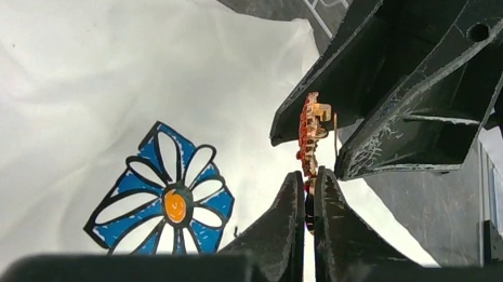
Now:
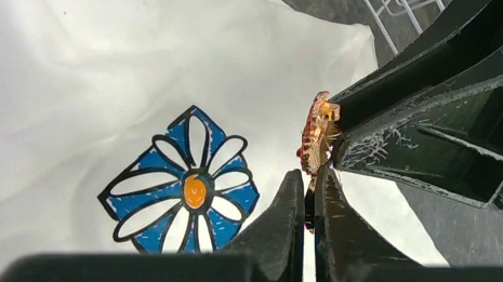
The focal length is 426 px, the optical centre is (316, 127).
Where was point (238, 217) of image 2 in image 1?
[219, 224]
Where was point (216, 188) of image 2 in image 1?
[195, 199]
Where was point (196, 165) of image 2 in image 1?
[172, 180]
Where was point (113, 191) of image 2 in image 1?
[97, 220]
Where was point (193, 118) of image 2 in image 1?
[160, 134]
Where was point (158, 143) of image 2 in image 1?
[132, 164]
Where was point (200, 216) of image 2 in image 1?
[184, 229]
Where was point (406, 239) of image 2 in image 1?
[369, 216]
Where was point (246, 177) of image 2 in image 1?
[219, 184]
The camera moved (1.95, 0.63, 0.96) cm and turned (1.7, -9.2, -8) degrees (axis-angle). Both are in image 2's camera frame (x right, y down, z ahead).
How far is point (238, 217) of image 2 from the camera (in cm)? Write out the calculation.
In image 1: (219, 224)
Lens distortion: small
Without the rotation = (219, 224) rotated by (-1.7, 9.2, 8) degrees = (275, 225)
Shift in x = 275 − 238 = 37 px
Pixels from centre = 275 − 316 = -41 px
Depth = (focal length × move right − pixels from centre × move ahead) / shift = (426 × 1.95 − (-41) × 0.96) / 37 = (830.7 − (-39.36)) / 37 = 870.06 / 37 = 23.5 cm
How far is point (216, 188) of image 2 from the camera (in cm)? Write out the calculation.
In image 1: (195, 199)
Lens distortion: small
Without the rotation = (195, 199) rotated by (-1.7, 9.2, 8) degrees = (256, 197)
Shift in x = 256 − 216 = 40 px
Pixels from centre = 256 − 316 = -60 px
Depth = (focal length × move right − pixels from centre × move ahead) / shift = (426 × 1.95 − (-60) × 0.96) / 40 = (830.7 − (-57.6)) / 40 = 888.3 / 40 = 22.2 cm
